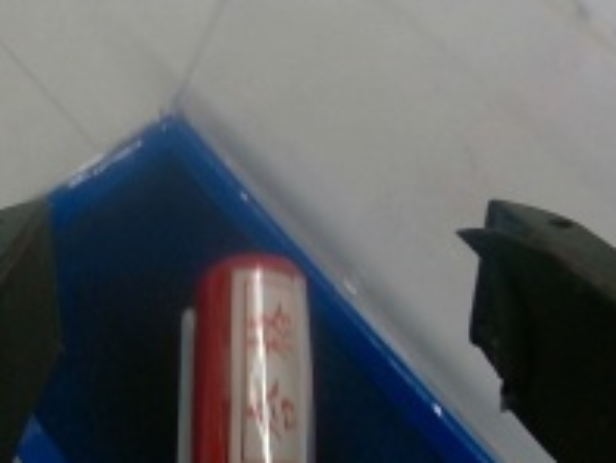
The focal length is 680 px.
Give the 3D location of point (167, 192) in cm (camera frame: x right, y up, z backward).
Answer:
(-3.7, 1.0, -17.5)

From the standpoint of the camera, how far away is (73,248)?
6.44 inches

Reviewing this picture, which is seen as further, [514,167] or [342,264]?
[514,167]

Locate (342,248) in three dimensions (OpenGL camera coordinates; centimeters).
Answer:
(0.9, -0.5, -19.6)

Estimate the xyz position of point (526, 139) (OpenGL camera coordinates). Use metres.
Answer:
(0.067, 0.029, -0.223)

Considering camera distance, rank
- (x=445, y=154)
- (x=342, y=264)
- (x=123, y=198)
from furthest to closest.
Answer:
(x=445, y=154)
(x=342, y=264)
(x=123, y=198)

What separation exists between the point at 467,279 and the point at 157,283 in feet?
0.288

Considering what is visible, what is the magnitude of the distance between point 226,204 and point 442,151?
7.4 cm

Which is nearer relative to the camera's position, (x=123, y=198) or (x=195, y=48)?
(x=123, y=198)

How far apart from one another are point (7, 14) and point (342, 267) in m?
0.132

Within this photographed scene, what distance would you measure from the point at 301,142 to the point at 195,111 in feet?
0.110

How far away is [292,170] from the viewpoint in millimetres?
202

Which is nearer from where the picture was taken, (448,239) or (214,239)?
(214,239)

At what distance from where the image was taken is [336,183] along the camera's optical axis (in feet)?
0.666

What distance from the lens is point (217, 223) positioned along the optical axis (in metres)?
0.175

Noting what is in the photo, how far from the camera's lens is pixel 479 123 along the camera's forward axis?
0.221 meters

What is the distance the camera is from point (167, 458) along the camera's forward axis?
150mm

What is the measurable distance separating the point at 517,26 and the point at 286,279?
0.148 m

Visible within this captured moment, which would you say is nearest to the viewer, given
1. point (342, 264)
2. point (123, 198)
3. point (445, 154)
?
point (123, 198)

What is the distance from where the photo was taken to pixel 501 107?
0.226 m

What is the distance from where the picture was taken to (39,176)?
185 mm

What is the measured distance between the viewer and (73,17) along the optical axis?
0.208m

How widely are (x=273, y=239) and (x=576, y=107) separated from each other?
0.118 metres
